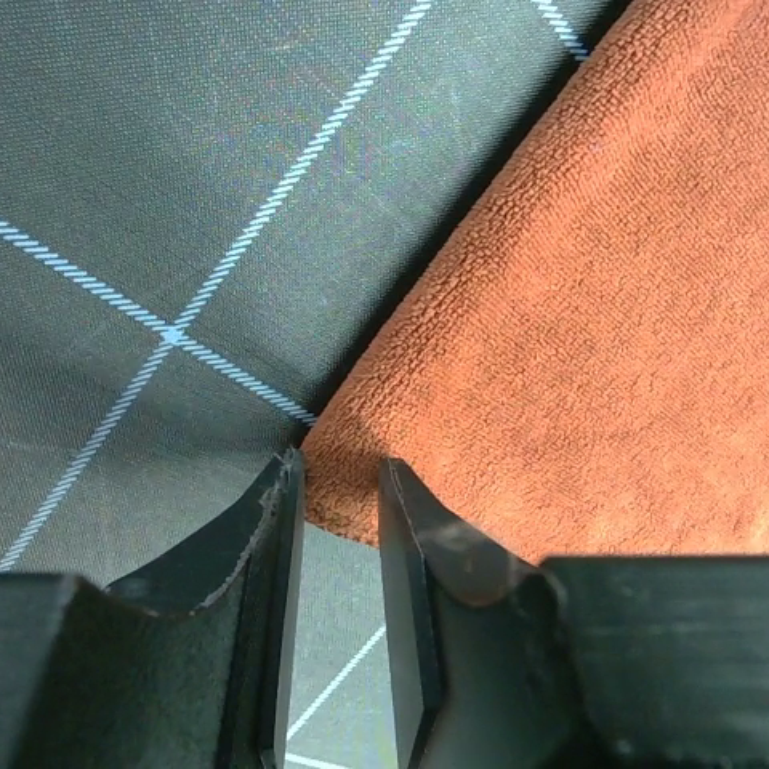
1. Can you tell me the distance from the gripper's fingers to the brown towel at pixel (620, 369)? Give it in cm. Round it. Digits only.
8
